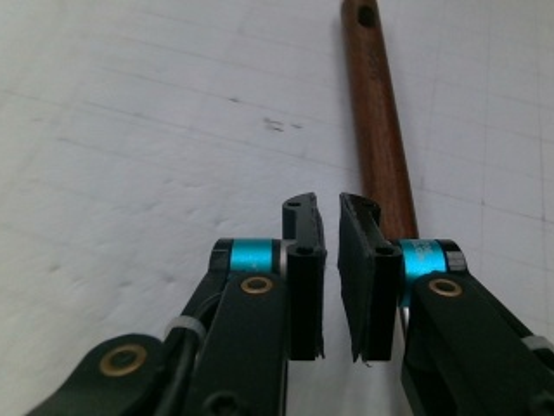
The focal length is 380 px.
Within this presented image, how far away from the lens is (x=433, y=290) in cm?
6.9

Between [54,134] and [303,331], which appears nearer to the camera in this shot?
[303,331]

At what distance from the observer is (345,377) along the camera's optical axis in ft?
0.39

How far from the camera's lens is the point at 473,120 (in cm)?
16.3

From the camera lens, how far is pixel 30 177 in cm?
14.6

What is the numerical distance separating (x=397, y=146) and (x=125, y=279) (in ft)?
0.36

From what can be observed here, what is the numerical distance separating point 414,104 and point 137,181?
12.2cm

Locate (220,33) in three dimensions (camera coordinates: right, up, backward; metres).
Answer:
(-0.027, 0.084, -0.181)

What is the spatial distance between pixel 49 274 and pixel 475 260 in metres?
0.15

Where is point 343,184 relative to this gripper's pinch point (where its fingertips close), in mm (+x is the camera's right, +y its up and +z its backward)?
(12, 17, -35)

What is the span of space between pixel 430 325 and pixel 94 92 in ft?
0.53

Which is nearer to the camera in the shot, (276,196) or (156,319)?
(156,319)

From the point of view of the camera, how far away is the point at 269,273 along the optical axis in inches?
3.07

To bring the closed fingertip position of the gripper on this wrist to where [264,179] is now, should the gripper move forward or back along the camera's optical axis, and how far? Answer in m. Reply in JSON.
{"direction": "forward", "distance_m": 0.035}

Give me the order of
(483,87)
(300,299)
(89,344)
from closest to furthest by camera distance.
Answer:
(300,299) < (89,344) < (483,87)

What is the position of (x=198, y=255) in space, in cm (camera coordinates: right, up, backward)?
(-2.8, -1.7, -13.4)

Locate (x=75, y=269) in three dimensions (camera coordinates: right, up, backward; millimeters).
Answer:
(-69, -21, -131)

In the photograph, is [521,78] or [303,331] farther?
[521,78]

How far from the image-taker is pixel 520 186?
14.9 cm

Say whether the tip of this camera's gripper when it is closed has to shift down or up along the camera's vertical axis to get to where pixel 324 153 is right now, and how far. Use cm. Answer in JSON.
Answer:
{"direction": "up", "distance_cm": 3.0}

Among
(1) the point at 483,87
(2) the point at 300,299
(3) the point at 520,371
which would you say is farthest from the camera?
(1) the point at 483,87

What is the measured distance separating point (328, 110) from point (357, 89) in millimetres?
15

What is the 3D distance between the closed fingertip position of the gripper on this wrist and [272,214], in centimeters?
3.3

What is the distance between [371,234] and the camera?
0.08 metres

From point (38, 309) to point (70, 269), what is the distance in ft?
0.05

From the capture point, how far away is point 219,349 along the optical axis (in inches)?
2.19

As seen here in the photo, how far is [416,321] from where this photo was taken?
0.222 ft
